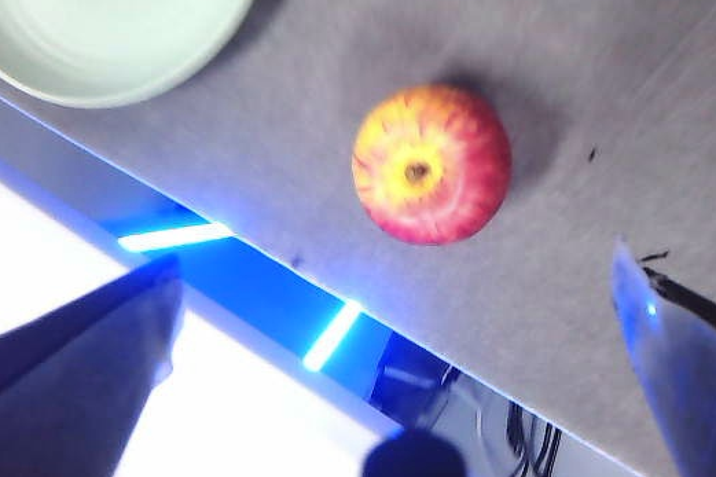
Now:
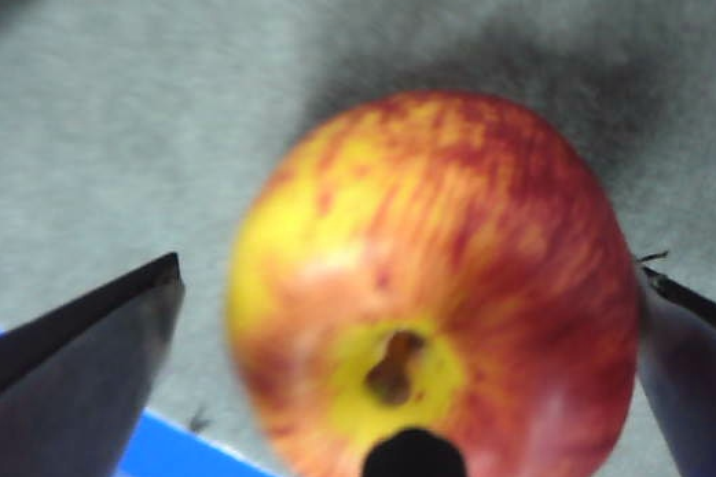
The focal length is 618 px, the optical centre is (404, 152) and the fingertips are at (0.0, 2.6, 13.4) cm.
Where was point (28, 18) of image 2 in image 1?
[241, 57]
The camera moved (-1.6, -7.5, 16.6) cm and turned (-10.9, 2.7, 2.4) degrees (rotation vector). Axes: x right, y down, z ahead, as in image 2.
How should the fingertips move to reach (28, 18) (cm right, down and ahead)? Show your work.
Match in image 1: (241, 57)
Lens distortion: small
With the camera's turn undone = (241, 57) rotated by (10.9, -2.7, -2.4) degrees = (194, -63)
Disparity in x = 194 - 28 = 166 px
Pixels from centre = 194 - 404 = -210 px
Depth = (focal length × move right - pixels from centre × move ahead) / disparity = (618 × (-1.6) - (-210) × 16.6) / 166 = (-988.8 - (-3486)) / 166 = 2497.2 / 166 = 15.0 cm
Right of the camera = (x - centre x) × depth / focal length = (28 - 404) × 15.0 / 618 = -9.1 cm
Down from the camera = (y - centre y) × depth / focal length = (18 - 152) × 15.0 / 618 = -3.3 cm
Offset = (right, down, depth) - fingertips = (-9.1, -3.3, 15.0) - (0.0, 2.6, 13.4) = (-9.1, -5.9, 1.6) cm
Is that point where the fingertips would close? no
